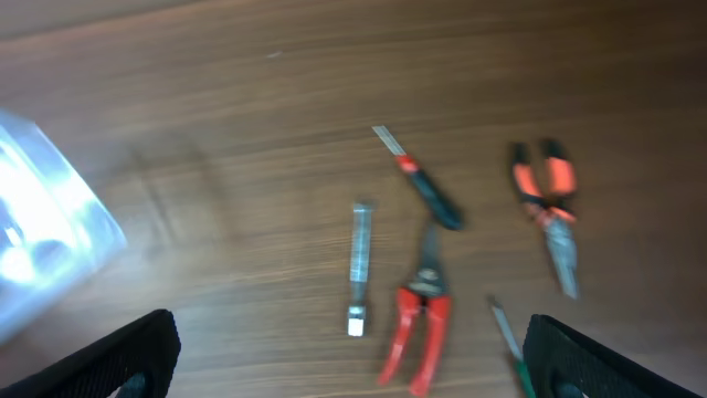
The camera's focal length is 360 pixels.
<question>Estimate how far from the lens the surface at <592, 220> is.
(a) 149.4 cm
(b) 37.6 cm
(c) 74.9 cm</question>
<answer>(b) 37.6 cm</answer>
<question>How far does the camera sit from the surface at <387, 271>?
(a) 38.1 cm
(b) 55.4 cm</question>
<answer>(a) 38.1 cm</answer>
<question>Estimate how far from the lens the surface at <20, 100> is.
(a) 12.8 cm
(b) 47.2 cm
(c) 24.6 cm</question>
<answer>(b) 47.2 cm</answer>
